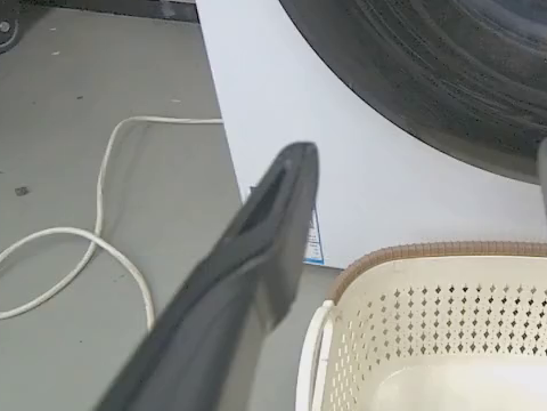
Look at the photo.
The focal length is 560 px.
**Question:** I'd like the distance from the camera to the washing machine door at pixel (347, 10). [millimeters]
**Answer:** 373 mm

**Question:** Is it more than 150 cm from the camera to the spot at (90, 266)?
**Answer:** No

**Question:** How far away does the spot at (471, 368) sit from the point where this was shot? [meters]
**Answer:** 0.554 m

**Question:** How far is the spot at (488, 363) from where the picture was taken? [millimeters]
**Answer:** 550 mm

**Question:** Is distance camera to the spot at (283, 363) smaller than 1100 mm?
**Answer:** Yes

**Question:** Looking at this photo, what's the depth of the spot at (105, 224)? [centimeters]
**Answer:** 80.5 cm

